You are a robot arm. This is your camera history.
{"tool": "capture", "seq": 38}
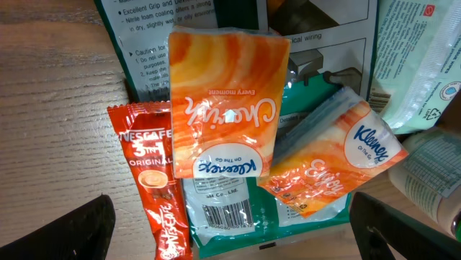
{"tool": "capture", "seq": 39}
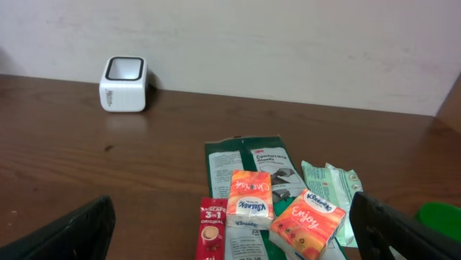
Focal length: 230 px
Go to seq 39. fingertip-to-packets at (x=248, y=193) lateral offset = Right 23 millimetres.
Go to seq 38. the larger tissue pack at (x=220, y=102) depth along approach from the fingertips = 26 millimetres.
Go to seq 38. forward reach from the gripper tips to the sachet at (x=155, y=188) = 48 millimetres.
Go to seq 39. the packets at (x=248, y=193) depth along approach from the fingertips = 147 millimetres.
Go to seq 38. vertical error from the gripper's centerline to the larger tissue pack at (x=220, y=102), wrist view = Up 39 millimetres.
